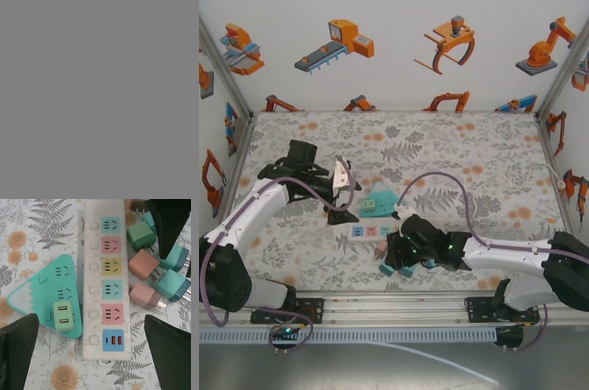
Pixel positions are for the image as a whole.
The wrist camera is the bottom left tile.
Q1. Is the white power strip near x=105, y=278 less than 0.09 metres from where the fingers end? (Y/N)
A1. N.

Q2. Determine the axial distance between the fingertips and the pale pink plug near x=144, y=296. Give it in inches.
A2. 3.9 inches along the approach axis.

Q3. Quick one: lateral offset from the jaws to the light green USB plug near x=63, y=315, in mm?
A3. Roughly 37 millimetres to the left for the light green USB plug near x=63, y=315.

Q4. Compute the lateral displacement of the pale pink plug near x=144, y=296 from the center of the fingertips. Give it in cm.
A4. Just about 8.7 centimetres to the right.

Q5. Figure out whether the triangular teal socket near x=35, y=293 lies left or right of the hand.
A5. Left, I think.

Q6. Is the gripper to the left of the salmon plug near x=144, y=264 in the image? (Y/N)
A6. Y.

